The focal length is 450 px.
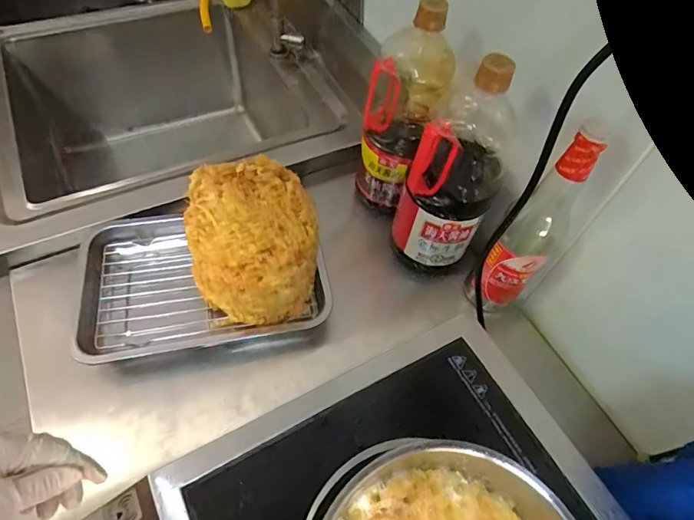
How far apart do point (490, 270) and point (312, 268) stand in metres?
0.218

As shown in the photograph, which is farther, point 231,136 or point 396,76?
point 231,136

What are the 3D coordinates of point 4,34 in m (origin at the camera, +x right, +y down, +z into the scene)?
(-0.712, -0.468, 0.928)

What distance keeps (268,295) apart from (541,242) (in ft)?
1.038

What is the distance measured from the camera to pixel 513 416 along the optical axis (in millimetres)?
436

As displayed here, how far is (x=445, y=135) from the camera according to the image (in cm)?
47.6

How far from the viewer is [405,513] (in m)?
0.322

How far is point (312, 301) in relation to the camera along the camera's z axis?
23.17 inches

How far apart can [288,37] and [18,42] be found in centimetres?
58.2

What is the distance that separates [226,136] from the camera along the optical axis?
122.9cm

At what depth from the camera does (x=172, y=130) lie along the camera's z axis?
118.0cm

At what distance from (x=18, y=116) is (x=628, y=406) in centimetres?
141.3

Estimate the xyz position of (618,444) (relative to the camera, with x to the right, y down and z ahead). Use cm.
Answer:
(33.4, 22.7, 55.0)

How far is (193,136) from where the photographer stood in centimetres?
120.8

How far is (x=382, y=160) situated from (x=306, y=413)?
14.04 inches

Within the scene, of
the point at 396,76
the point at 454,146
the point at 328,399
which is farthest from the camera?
the point at 396,76

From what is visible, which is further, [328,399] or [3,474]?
[328,399]

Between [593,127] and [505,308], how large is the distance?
1.027ft

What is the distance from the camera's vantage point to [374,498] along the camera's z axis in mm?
330

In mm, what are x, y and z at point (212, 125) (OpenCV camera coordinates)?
(-364, -364, 1208)

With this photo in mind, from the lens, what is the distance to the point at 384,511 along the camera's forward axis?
323 millimetres

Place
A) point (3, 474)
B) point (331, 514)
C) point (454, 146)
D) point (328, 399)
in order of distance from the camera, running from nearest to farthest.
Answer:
point (331, 514) < point (3, 474) < point (328, 399) < point (454, 146)
